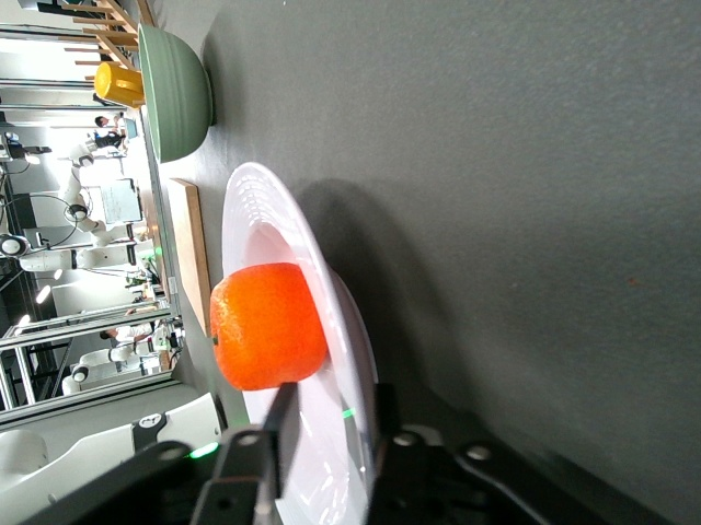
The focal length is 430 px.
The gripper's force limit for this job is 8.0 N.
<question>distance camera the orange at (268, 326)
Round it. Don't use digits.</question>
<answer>twenty centimetres</answer>
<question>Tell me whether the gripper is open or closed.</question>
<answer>It looks open.</answer>
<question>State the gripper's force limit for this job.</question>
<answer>The gripper's force limit is 8.0 N.</answer>
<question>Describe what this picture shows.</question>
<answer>A wrist camera view, turned on its side, shows an orange on a white plate on a grey table, with a green bowl, a yellow cup, a wooden block and white robot arms beyond.</answer>
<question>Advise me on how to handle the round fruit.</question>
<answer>Grip it gently to avoid bruising.</answer>
